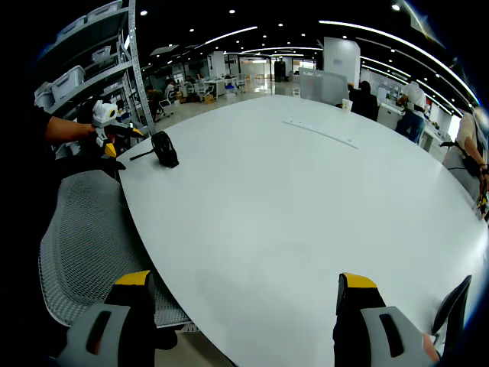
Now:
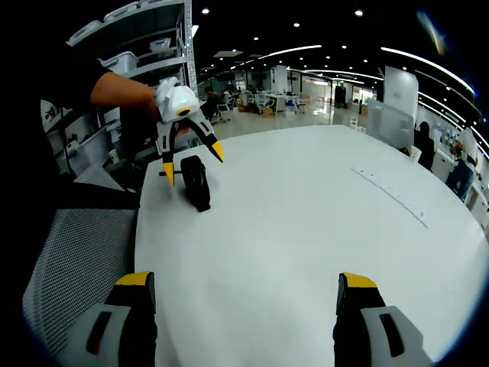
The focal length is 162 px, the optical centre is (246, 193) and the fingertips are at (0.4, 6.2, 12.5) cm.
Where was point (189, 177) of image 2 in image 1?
[161, 147]
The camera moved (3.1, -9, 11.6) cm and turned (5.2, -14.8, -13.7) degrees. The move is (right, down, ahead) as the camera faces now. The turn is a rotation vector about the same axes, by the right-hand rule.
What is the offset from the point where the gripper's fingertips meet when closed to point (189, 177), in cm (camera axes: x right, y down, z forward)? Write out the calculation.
Match in image 1: (161, 147)
Lens distortion: too large to triangulate
Depth by eye ≈ 31.9 cm
Right of the camera ≈ -11.9 cm
Down from the camera ≈ -3.4 cm
From the fingertips = (right, down, depth) − fingertips = (-11.9, -3.4, 31.9) − (0.4, 6.2, 12.5) = (-12.3, -9.6, 19.4) cm
Would the fingertips close on that exact spot? no
